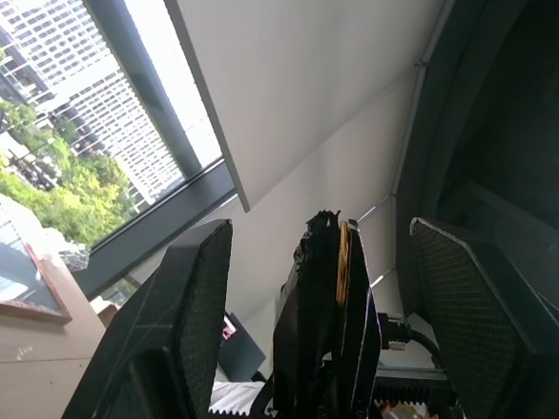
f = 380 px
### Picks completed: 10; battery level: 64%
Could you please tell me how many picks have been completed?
10 picks have been completed.

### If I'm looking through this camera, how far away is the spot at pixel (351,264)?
about 10.7cm

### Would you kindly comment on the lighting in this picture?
Bright daylight comes in through the window and overexposes part of the view, while the gripper and the right side are quite dark.

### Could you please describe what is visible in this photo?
Two dark, textured gripper fingers rise from the bottom of a tilted view, with a crumpled-looking black item that has an orange-brown strip between them. Behind them are pale panels that look like blinds, with a dark area on the right. On the left, a window looks out on green trees and a tall building with many windows.

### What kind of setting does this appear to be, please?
Indoors, beside a large window

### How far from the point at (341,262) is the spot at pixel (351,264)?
about 0.3cm

